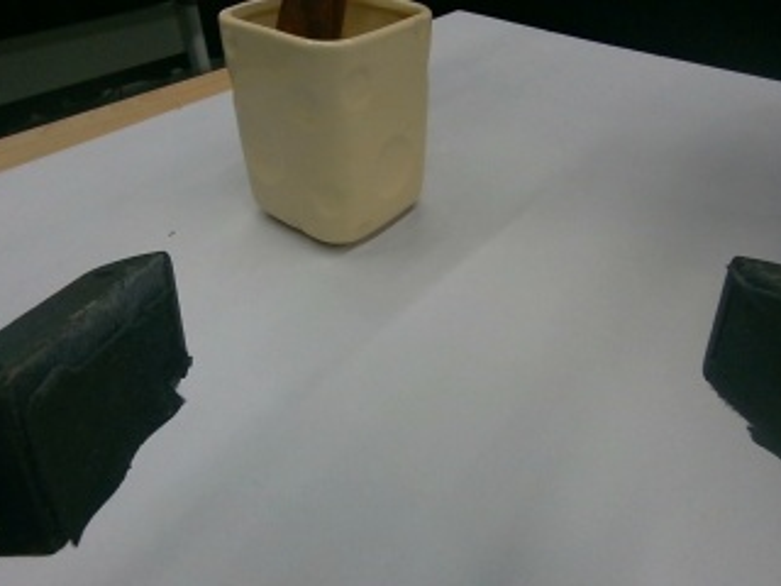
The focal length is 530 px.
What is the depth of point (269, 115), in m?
0.256
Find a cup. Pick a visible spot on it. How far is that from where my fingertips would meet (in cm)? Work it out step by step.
Where the fingertips would meet: at (455, 323), depth ≈ 11.2 cm
Cup: at (330, 96), depth ≈ 23.1 cm
Forward = object depth - fingertip depth = 23.1 - 11.2 = 11.9 cm
Right of the fingertips ≈ -4.3 cm
Down from the fingertips ≈ -9.2 cm
Straight-line distance = sqrt(forward^2 + right^2 + down^2) = sqrt(11.9^2 + (-4.3)^2 + (-9.2)^2) = 15.6 cm
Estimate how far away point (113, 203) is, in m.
0.325
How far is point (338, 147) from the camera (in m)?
0.248
